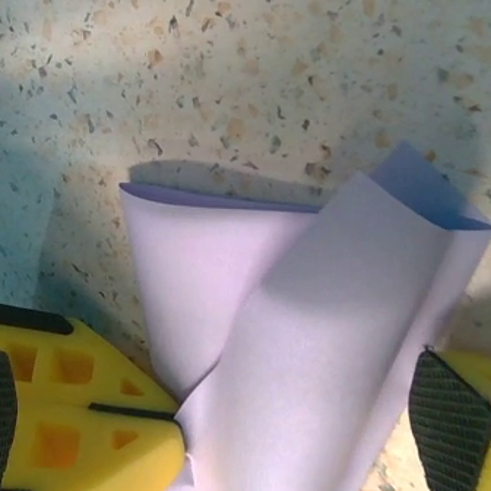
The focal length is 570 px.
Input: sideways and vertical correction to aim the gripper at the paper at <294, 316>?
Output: 0.6 inches to the right / 0.2 inches up
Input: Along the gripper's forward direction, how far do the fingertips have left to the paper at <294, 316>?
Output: about 0.4 inches
